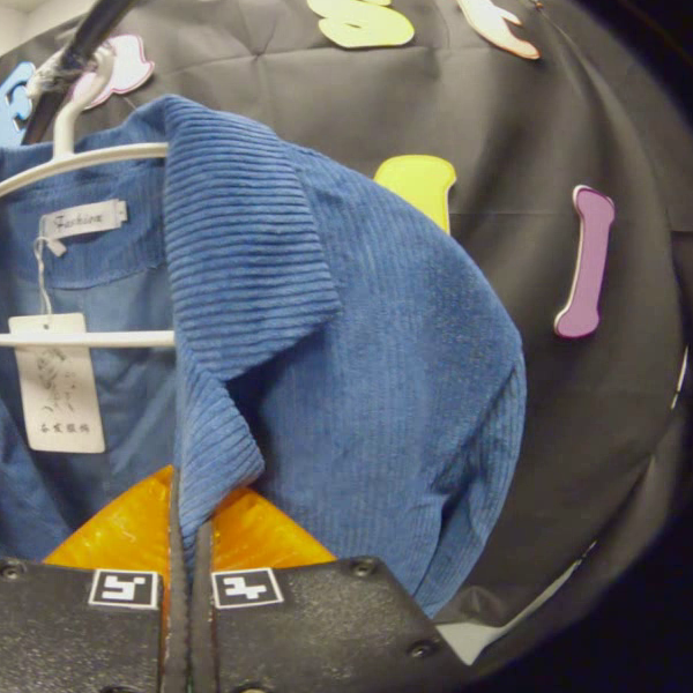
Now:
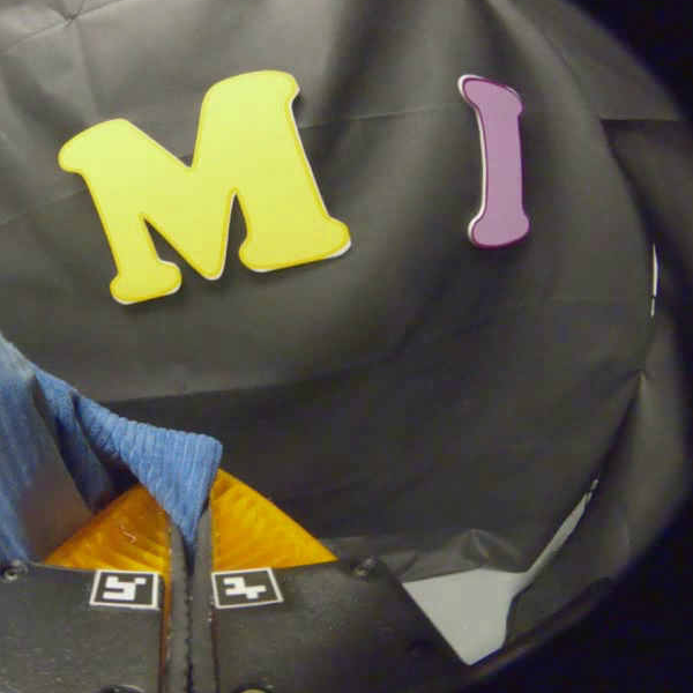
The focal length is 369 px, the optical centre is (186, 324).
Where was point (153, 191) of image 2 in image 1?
hidden
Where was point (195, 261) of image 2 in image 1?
hidden
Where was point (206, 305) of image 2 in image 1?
hidden
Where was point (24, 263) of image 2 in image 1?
hidden
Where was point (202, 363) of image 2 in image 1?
hidden
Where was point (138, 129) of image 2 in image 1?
hidden
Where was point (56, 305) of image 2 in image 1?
hidden
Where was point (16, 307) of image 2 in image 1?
hidden
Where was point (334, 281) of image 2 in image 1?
hidden
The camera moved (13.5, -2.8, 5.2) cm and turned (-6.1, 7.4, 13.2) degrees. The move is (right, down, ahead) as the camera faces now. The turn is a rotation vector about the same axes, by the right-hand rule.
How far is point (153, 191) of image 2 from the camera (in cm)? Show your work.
Match in image 1: hidden, so can't triangulate
Estimated depth ≈ 45.7 cm
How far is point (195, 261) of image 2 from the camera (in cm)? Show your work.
Match in image 1: hidden, so can't triangulate
Estimated depth ≈ 47.5 cm
